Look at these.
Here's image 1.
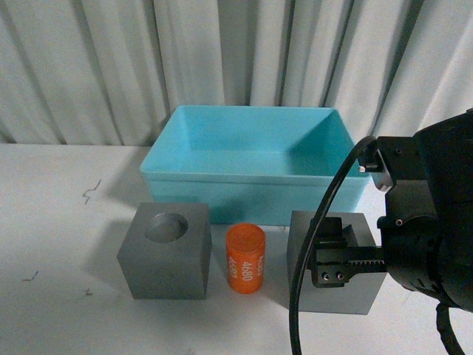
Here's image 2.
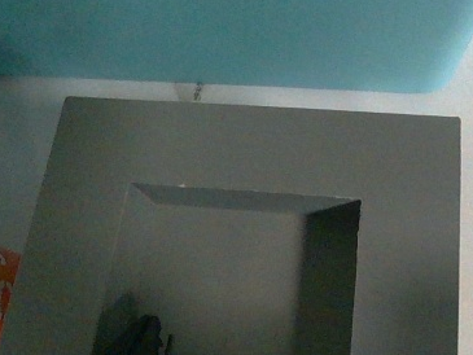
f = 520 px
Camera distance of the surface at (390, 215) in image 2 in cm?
9.9 centimeters.
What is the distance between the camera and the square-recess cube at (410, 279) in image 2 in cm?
9.4 centimeters.
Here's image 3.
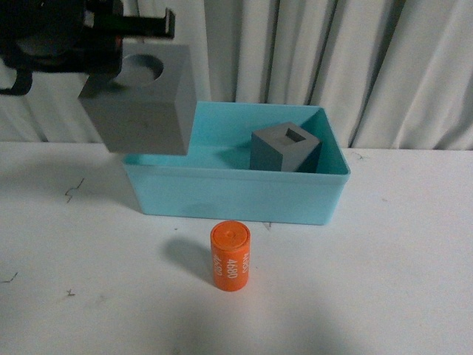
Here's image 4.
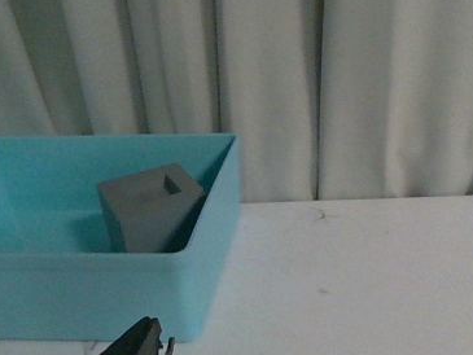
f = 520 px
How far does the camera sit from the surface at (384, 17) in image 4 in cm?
51.2 centimeters.
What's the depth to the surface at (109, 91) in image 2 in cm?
22.5 centimeters.
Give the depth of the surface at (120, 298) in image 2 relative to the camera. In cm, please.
11.0 centimeters.
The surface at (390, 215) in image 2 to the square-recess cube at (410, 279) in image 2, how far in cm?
1.3 centimeters.
